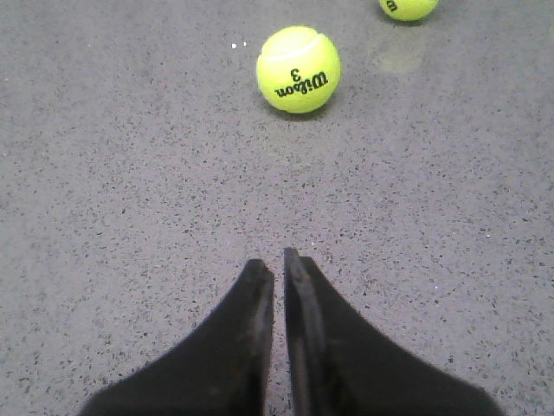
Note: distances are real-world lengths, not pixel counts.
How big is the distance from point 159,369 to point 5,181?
12.57 inches

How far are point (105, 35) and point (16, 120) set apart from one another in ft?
0.49

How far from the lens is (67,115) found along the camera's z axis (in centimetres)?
37.2

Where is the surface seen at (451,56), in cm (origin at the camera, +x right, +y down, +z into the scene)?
(17.1, -12.9, 42.0)

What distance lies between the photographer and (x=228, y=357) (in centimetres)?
6.9

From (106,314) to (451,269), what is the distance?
0.21 m

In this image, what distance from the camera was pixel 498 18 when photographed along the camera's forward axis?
0.47 metres

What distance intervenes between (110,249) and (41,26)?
341mm

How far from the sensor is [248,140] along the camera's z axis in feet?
1.13

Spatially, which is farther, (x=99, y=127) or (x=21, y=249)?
(x=99, y=127)

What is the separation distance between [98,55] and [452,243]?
379mm

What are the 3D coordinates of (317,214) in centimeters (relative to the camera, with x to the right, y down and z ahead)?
(2.7, 1.8, 29.3)

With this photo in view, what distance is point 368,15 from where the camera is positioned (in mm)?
482

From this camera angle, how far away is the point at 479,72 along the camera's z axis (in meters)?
0.40

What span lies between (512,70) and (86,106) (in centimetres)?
39.1

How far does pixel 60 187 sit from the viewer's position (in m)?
0.32

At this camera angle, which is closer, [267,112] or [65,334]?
[65,334]

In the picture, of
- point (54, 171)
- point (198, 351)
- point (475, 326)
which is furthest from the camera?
point (54, 171)

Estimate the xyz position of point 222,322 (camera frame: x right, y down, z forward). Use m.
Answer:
(-0.011, 0.026, 0.083)

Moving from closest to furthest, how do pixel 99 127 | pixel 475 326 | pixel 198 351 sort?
pixel 198 351
pixel 475 326
pixel 99 127

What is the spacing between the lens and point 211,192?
308 mm

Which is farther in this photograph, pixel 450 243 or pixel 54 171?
pixel 54 171

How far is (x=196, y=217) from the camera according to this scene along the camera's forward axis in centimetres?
29.4
